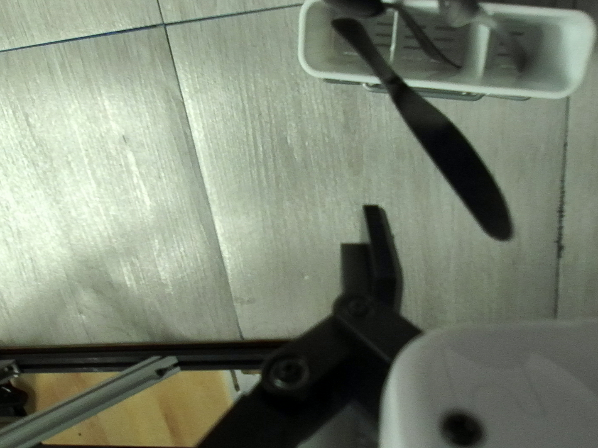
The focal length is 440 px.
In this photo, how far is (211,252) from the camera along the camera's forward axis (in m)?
0.440

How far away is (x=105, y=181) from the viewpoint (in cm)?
43.1

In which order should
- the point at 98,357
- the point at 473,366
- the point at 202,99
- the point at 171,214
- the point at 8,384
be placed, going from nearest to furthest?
the point at 473,366
the point at 202,99
the point at 171,214
the point at 98,357
the point at 8,384

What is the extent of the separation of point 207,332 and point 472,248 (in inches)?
11.13

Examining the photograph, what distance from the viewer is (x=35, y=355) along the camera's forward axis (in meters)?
0.530

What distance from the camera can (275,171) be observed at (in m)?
0.394

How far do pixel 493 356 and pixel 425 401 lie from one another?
0.015 metres

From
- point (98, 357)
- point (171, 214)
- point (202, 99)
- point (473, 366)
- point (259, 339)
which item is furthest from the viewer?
point (98, 357)

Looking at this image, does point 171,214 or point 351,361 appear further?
point 171,214

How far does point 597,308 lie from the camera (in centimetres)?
38.5

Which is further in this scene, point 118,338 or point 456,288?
point 118,338

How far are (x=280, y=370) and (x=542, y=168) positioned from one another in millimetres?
329

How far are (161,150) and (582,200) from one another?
0.361 metres

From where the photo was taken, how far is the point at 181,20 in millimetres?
359

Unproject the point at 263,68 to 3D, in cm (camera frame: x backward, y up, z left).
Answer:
(-36.1, 12.5, 2.8)

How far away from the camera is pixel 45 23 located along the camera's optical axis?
1.252 feet

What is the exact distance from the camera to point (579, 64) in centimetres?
22.6

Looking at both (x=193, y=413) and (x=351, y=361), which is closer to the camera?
(x=351, y=361)

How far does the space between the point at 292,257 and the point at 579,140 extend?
0.853 ft

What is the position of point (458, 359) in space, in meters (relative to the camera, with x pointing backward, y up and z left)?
(-0.075, -0.023, -0.027)

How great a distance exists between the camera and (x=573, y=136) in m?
0.334

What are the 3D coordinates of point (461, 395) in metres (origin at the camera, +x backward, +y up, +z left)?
(-0.070, -0.027, -0.026)

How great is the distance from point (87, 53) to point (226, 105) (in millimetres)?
124
